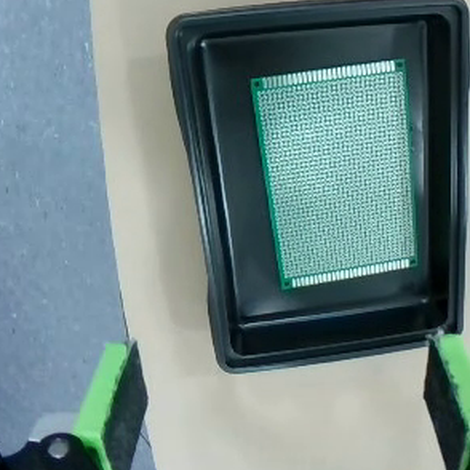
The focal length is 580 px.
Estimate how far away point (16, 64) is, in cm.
108.5
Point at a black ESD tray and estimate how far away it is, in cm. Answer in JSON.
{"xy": [264, 326], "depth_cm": 31.9}
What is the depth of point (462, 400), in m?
0.107
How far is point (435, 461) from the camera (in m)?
0.381
